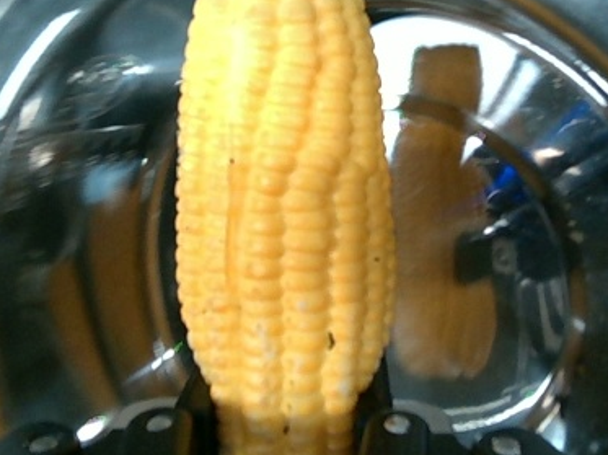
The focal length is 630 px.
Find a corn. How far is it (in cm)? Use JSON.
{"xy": [282, 176], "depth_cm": 11.8}
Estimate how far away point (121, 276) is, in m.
0.202
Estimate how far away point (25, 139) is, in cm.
17.2
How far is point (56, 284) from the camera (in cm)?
19.1
